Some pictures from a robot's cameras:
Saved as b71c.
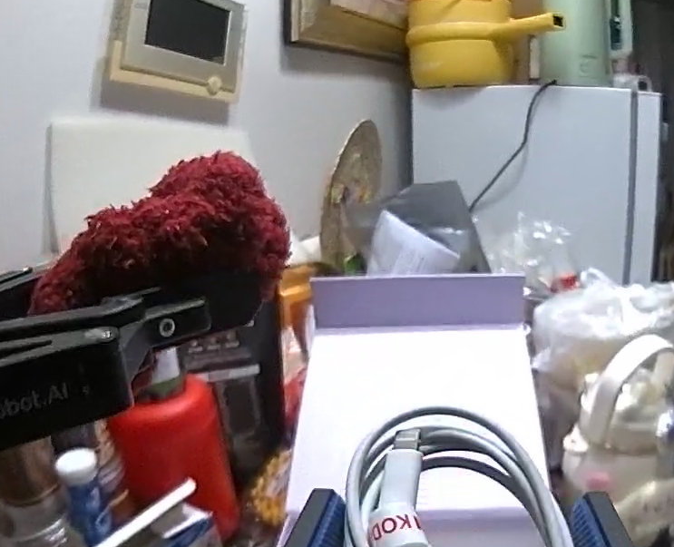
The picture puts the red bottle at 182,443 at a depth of 0.449 m.
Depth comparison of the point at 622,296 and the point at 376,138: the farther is the point at 376,138.
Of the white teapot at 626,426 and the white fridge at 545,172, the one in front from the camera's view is the white teapot.
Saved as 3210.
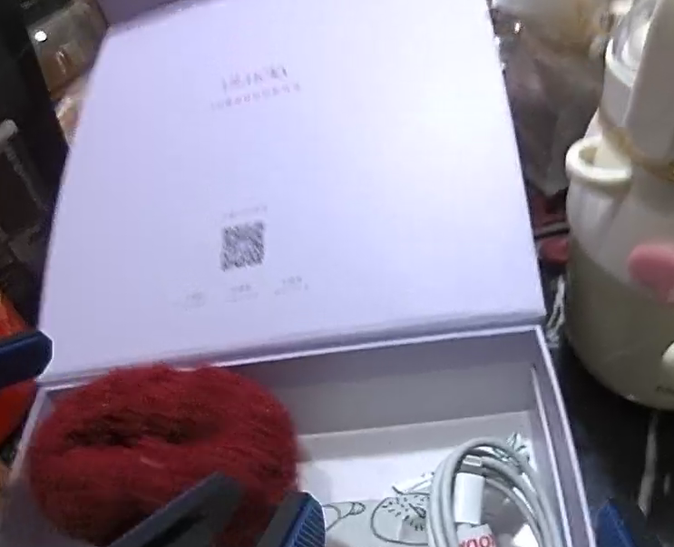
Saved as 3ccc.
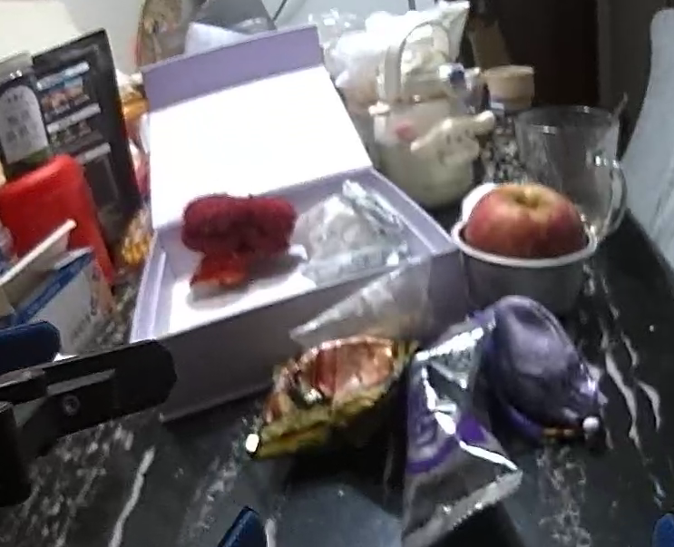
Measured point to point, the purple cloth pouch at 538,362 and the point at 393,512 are 0.104 m apart.
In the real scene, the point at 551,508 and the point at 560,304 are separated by 0.152 m, point to point.
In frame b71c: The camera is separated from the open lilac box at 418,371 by 0.538 m.
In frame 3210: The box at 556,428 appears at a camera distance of 0.166 m.
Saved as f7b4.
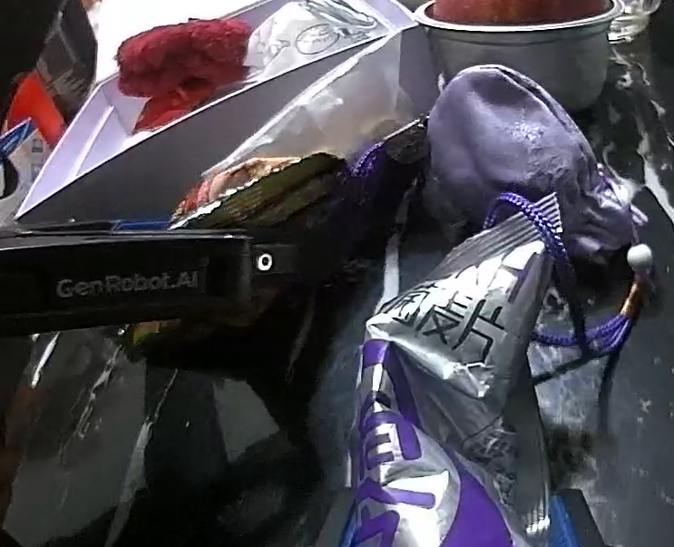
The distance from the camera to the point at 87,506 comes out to 0.179 m.
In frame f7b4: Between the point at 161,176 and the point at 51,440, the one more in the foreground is the point at 51,440.
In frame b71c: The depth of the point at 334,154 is 1.076 m.
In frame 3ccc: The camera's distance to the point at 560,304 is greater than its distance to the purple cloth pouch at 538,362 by 0.080 m.
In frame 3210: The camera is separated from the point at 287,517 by 0.105 m.
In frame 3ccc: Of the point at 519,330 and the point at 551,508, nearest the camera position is the point at 551,508.
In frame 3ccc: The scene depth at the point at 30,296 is 0.434 m.
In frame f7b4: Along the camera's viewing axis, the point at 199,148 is 0.255 m out.
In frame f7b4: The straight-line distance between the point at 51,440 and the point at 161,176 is 0.129 m.
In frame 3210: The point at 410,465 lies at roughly 0.218 m from the camera.
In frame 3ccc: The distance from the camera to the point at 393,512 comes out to 0.252 m.
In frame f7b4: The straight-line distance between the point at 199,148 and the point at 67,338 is 0.114 m.
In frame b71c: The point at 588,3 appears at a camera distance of 0.947 m.
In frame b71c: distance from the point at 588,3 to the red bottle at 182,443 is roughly 1.048 m
